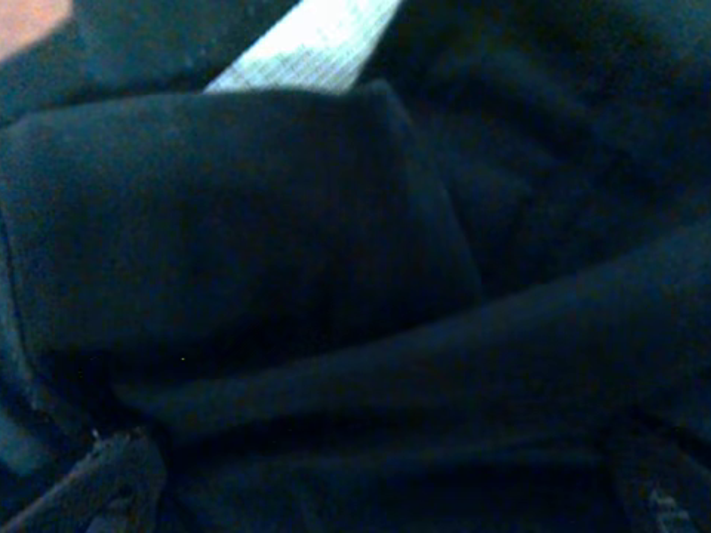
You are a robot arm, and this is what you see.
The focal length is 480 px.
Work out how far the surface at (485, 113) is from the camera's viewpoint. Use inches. 3.7 inches
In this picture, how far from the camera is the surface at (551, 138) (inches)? 3.7 inches
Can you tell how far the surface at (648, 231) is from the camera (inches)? 3.6 inches
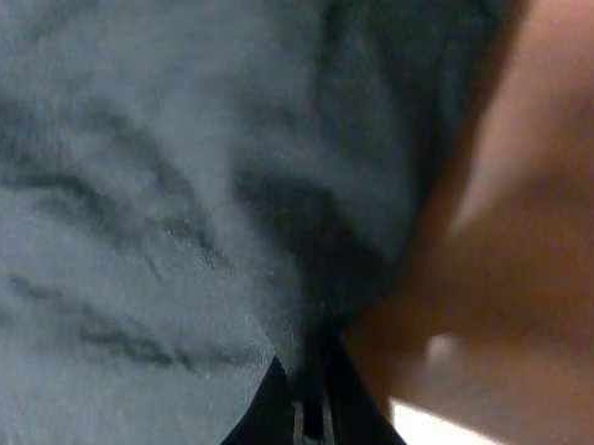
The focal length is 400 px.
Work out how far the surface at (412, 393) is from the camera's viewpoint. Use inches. 3.5 inches
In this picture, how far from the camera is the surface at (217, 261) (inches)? 4.3 inches
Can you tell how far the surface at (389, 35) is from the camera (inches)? 3.2 inches
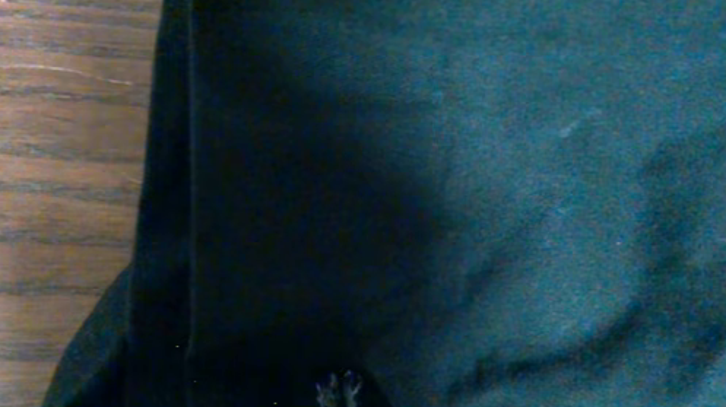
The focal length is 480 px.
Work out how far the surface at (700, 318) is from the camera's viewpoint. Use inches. 5.1 inches
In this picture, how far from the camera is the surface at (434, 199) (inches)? 4.2 inches
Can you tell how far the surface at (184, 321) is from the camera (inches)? 3.6 inches
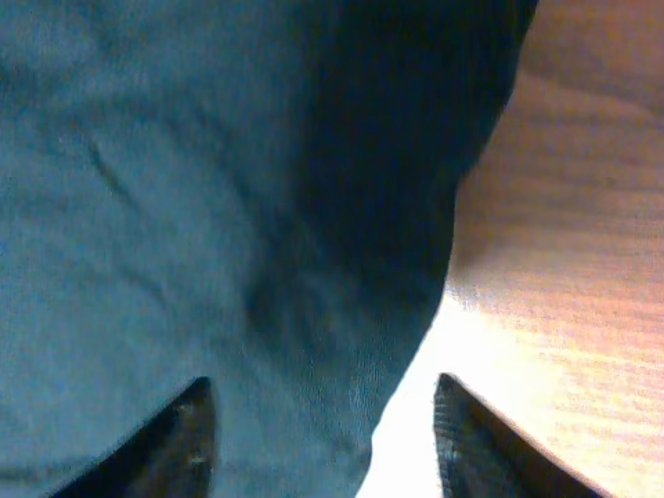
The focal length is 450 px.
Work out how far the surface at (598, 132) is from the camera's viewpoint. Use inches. 3.9 inches
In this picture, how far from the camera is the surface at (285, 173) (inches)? 4.2 inches
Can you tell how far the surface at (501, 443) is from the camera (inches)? 2.7 inches
